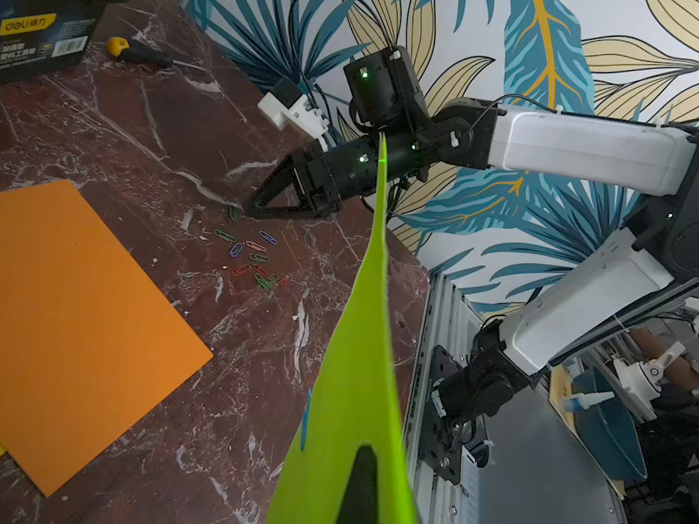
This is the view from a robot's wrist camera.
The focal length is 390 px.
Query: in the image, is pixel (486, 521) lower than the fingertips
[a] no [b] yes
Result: b
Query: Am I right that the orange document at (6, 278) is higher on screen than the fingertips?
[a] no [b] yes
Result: b
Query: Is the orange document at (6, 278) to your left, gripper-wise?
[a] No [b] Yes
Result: b
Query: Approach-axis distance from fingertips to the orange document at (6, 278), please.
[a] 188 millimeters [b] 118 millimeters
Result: a
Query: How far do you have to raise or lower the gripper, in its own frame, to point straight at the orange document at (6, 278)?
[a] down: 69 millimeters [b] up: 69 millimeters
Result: a
